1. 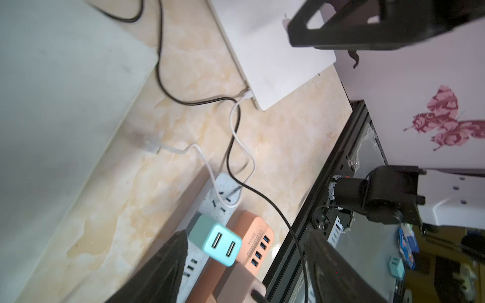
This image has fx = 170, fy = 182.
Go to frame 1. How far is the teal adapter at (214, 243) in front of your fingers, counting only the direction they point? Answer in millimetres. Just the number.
39
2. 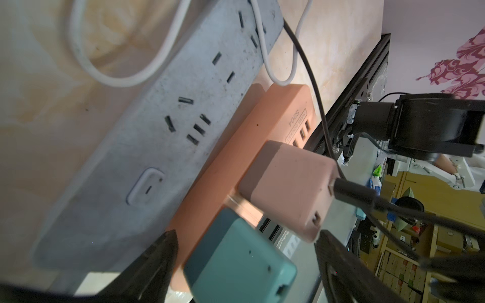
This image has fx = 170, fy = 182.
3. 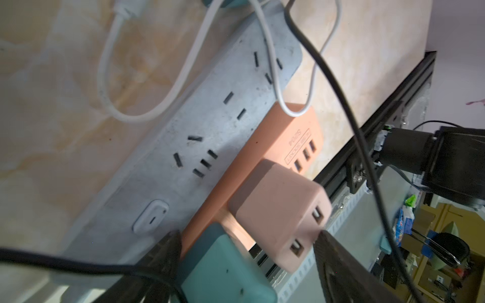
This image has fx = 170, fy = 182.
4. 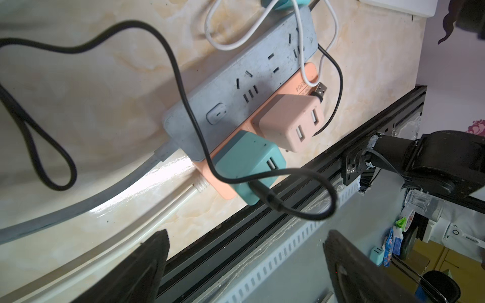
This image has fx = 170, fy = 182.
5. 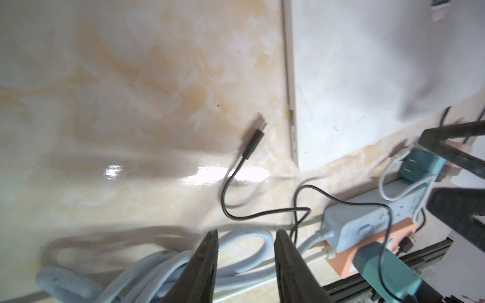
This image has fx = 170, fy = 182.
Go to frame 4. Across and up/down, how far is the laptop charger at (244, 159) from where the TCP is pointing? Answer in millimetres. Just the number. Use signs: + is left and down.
-1, -27
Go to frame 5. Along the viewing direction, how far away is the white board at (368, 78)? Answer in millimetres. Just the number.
138
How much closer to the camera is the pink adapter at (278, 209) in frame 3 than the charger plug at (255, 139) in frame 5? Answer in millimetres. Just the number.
35
